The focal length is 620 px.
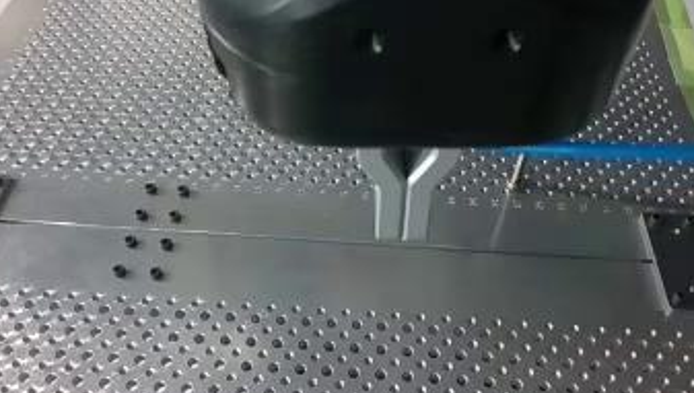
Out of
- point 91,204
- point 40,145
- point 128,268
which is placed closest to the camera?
point 128,268

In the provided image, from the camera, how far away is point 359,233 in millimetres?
549

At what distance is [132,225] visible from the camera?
55.3 cm

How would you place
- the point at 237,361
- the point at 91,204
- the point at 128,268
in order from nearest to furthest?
the point at 237,361 < the point at 128,268 < the point at 91,204

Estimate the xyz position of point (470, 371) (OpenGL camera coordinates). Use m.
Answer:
(0.092, -0.131, -0.467)

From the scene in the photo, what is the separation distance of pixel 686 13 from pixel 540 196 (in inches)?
15.08

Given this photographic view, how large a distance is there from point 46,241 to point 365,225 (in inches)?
10.80

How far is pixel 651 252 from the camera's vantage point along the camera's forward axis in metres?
0.534

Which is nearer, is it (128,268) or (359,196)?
(128,268)

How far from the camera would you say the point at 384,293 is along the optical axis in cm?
51.0

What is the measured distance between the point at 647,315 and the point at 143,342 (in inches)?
15.58

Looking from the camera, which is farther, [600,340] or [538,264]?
[538,264]

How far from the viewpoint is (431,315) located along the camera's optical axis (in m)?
0.497

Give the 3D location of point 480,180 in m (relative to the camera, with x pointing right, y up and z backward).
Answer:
(0.127, 0.016, -0.591)

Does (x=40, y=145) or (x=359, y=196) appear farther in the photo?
(x=40, y=145)

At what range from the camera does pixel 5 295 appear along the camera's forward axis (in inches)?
19.95

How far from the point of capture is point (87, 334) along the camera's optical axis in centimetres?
48.5

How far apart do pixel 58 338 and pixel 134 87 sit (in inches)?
11.60

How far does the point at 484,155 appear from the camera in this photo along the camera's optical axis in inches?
24.10

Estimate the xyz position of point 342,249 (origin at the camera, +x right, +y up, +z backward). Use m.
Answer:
(-0.004, -0.046, -0.537)

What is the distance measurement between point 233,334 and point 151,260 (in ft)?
0.339

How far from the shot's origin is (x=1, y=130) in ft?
2.063

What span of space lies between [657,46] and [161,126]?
0.566 meters
